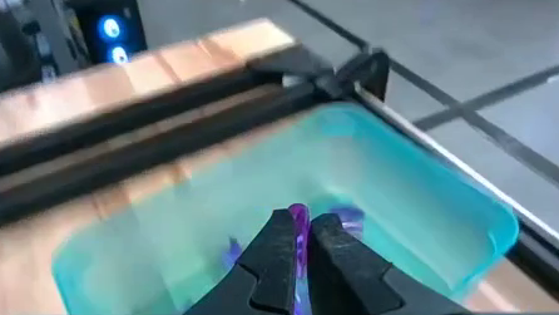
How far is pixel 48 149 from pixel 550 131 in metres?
1.85

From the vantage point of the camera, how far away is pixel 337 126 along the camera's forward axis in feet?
0.87

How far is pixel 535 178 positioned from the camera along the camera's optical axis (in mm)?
1464

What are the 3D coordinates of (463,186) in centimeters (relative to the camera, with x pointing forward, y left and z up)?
(20.7, -9.3, -1.5)

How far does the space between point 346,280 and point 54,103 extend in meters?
0.41

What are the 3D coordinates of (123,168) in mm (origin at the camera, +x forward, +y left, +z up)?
(308, 119, -9)

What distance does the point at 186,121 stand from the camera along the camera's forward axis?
35.9 cm

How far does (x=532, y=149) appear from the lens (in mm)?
1578

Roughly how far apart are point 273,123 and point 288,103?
21 millimetres

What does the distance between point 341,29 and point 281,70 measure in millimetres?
2175

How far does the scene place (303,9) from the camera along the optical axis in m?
2.67

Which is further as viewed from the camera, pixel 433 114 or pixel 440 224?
pixel 433 114

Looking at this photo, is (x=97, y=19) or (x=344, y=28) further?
(x=344, y=28)

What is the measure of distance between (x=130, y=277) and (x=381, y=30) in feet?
7.87

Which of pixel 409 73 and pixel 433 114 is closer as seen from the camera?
pixel 433 114

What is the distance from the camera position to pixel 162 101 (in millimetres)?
365

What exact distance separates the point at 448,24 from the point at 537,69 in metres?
0.60

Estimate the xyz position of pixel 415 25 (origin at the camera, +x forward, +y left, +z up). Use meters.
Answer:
(2.406, -0.791, 0.765)

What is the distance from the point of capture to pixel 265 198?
267mm

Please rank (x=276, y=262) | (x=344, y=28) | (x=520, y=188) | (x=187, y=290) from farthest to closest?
(x=344, y=28) > (x=520, y=188) > (x=187, y=290) > (x=276, y=262)

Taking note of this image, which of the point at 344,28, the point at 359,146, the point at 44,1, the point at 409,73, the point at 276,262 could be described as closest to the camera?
the point at 276,262

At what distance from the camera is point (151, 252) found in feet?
0.77

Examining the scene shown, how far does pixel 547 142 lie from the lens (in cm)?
160.4
